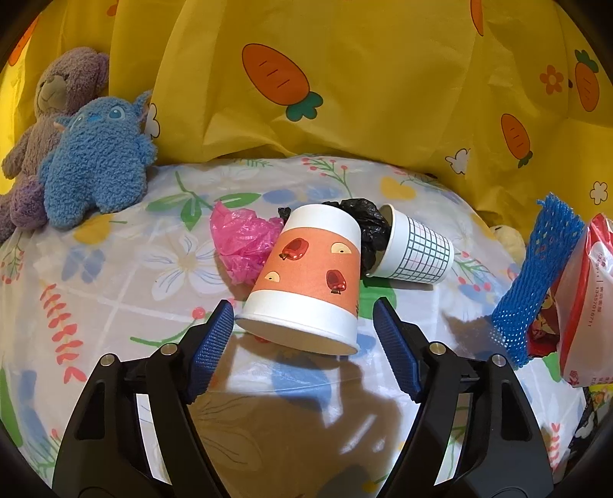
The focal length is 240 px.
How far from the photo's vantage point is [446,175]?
15.14 inches

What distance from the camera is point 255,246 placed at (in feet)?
0.50

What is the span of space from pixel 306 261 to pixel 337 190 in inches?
9.14

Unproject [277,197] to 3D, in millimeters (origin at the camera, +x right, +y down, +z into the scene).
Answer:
(-33, -61, 297)

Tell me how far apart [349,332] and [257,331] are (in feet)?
0.16

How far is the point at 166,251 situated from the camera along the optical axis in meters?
0.20

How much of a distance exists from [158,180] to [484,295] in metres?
0.46

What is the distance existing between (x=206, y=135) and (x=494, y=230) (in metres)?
0.59

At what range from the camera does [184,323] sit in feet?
0.50

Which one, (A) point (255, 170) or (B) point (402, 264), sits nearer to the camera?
(B) point (402, 264)

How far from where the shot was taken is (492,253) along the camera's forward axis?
27.9 cm

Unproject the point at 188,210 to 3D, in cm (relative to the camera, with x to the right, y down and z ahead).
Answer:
(-13.6, -4.0, 25.0)

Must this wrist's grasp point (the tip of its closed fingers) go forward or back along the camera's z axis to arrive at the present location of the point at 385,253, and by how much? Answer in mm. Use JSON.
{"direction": "forward", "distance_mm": 43}

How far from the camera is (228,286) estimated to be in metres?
0.19

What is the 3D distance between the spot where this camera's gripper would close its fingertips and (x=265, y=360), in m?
0.05

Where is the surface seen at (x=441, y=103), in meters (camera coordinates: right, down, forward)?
(0.214, -0.218, 0.264)

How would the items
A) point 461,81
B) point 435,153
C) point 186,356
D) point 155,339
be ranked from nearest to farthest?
1. point 186,356
2. point 155,339
3. point 461,81
4. point 435,153

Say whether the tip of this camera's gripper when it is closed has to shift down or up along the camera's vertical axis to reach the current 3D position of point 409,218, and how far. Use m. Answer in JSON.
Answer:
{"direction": "up", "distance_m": 0.058}

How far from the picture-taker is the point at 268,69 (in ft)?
0.96

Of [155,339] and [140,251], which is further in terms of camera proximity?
[140,251]

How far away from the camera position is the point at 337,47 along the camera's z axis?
0.869 feet

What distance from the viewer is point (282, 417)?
4.49 inches

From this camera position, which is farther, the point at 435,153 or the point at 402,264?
the point at 435,153

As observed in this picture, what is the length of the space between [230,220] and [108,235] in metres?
0.17

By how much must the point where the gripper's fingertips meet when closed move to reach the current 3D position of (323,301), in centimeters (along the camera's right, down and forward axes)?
(1.0, -0.9, -2.7)

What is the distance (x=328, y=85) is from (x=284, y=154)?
0.15 metres

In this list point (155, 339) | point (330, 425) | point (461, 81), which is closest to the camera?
point (330, 425)
